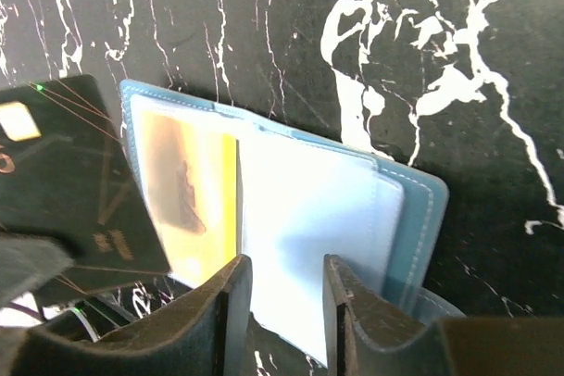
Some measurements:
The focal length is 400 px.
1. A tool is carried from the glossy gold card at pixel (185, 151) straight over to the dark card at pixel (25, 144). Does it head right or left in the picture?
left
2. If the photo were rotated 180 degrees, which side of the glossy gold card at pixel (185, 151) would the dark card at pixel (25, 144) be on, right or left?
right
